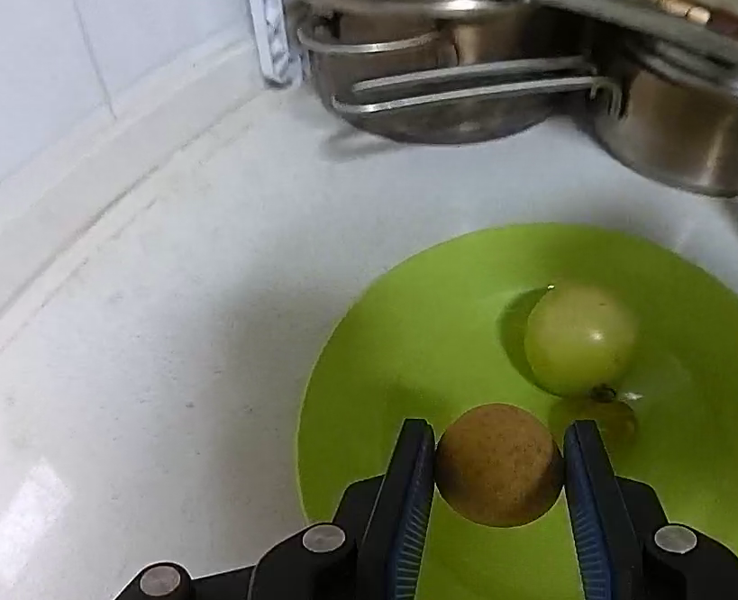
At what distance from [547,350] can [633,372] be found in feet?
0.18

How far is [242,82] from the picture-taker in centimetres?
40.2

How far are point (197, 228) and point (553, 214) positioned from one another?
214 millimetres

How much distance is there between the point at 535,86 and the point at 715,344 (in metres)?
0.17

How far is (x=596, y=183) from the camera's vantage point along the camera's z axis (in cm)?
31.8

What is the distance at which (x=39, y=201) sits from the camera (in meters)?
0.31

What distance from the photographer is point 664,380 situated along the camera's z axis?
0.728 ft

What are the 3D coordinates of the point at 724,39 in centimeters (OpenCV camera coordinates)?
(15.0, -11.8, 18.8)

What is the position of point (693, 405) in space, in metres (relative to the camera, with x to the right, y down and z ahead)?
(0.141, 0.048, 0.212)

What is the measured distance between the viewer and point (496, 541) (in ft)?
0.63

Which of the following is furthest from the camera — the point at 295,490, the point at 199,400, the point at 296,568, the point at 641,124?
the point at 641,124

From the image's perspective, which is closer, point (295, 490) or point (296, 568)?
point (296, 568)

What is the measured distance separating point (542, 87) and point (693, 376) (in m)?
0.17

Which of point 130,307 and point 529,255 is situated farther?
point 130,307

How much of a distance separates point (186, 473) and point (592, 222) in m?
0.25

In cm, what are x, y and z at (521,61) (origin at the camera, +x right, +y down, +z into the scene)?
(8.2, -13.8, 28.9)

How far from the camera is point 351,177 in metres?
0.34

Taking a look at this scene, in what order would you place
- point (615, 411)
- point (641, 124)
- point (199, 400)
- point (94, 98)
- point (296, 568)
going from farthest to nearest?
1. point (94, 98)
2. point (641, 124)
3. point (199, 400)
4. point (615, 411)
5. point (296, 568)

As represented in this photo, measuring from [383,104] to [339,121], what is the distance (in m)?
0.13

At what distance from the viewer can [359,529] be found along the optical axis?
8.1 cm

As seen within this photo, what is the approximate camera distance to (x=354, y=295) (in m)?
0.28

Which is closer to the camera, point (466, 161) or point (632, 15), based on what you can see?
point (632, 15)

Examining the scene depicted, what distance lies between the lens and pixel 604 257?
0.842 ft
